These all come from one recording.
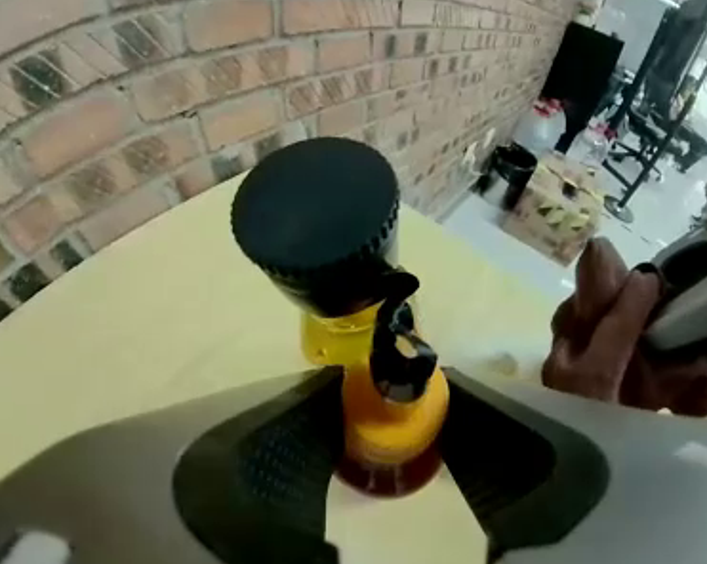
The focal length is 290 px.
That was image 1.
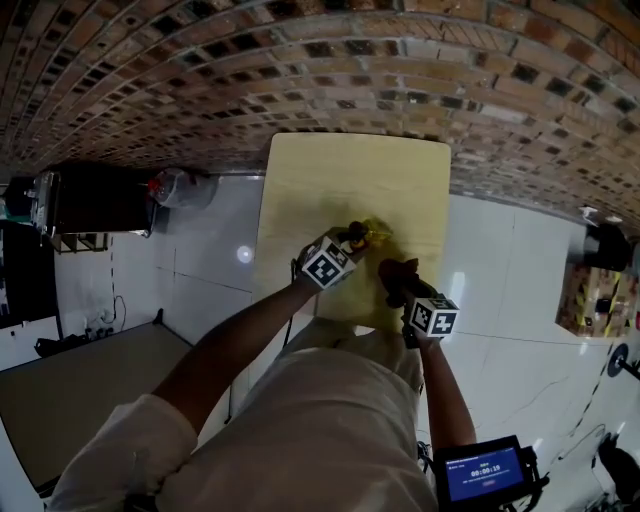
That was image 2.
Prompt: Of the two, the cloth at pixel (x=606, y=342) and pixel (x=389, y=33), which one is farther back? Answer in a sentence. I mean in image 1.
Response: Pixel (x=389, y=33) is farther.

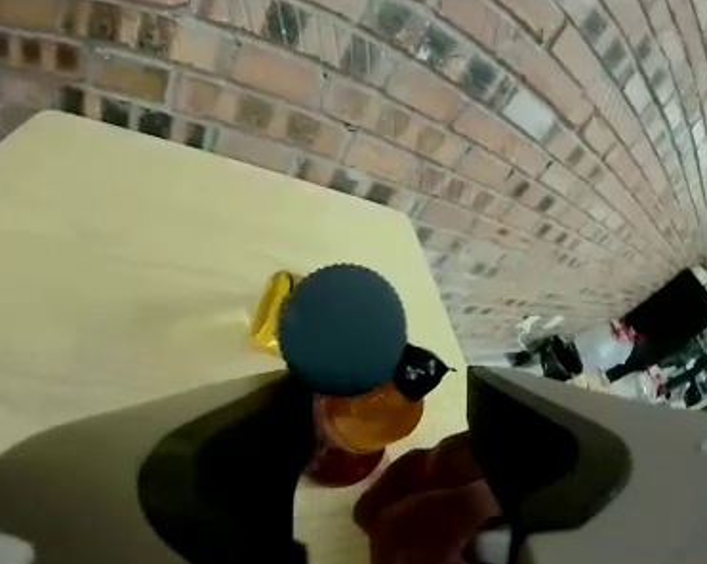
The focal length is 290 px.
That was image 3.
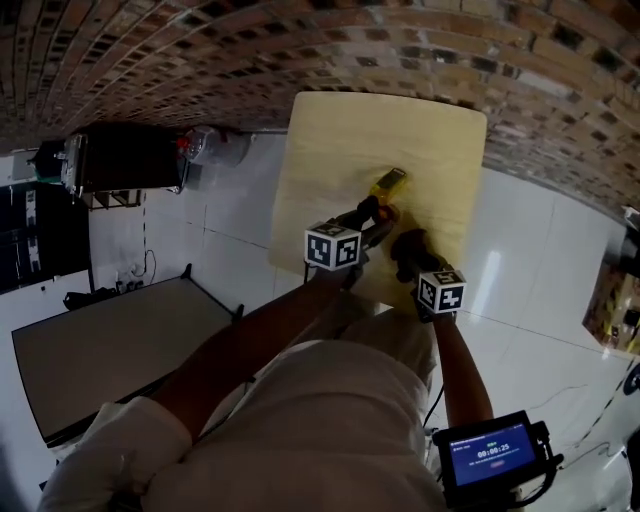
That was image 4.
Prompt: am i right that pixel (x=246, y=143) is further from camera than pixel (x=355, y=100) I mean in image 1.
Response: Nope

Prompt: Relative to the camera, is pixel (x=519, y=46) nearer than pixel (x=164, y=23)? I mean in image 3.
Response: Nope

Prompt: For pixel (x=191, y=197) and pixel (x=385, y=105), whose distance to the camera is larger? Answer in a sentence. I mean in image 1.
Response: Pixel (x=385, y=105) is further away.

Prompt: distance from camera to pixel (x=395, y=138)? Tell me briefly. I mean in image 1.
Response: 61.8 centimetres.

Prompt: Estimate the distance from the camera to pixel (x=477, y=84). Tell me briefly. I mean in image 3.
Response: Maybe 32.2 centimetres.

